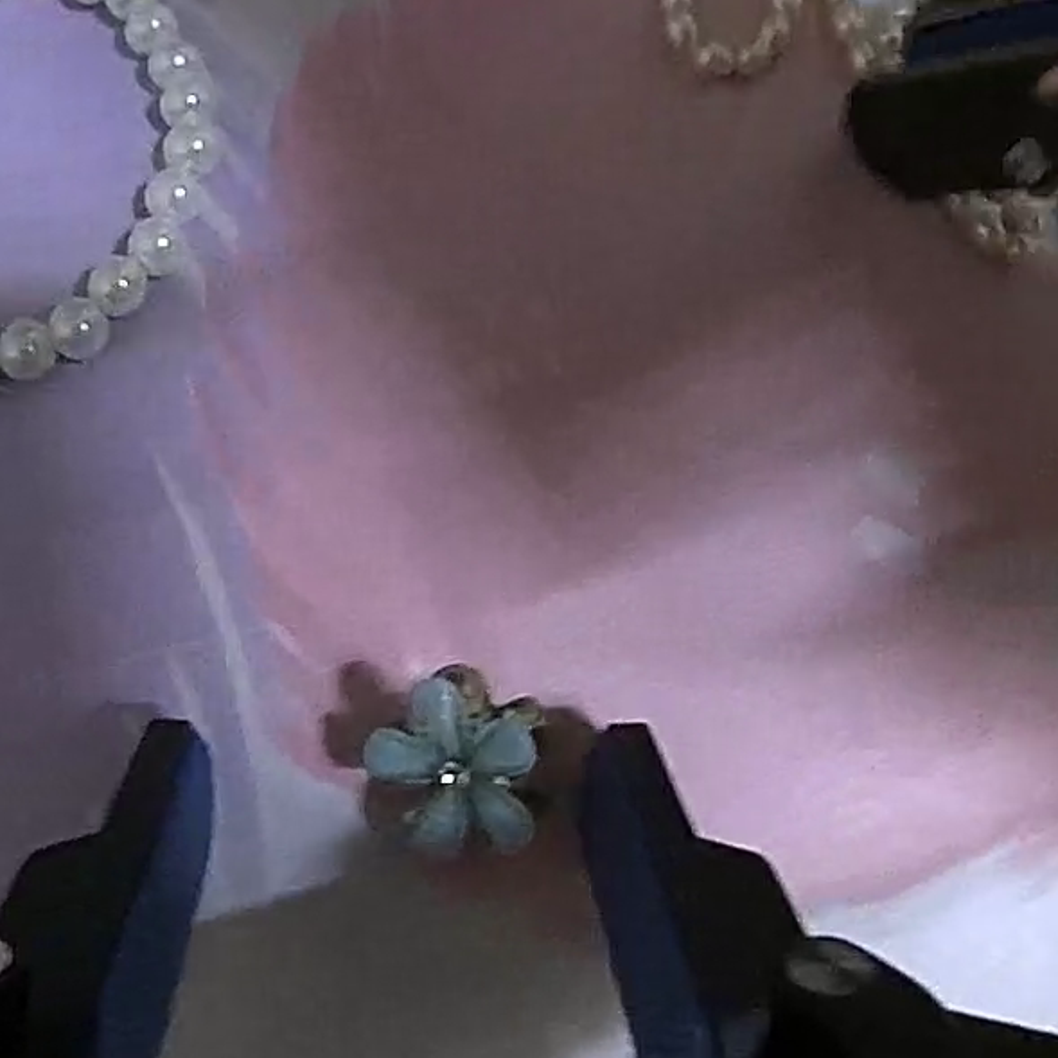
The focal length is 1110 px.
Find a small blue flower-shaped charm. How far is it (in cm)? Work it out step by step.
Position in the image: (462, 755)
Edge pixels: (449, 674), (449, 855)
Size in pixels = 855 - 674 = 181 px
Actual size ~ 2.2 cm
Depth = focal length * actual size / size in pixels = 1110 * 2.2 / 181 = 13.5 cm
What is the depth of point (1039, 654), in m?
0.132
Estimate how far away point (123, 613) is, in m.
0.132
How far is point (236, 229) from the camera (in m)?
0.144
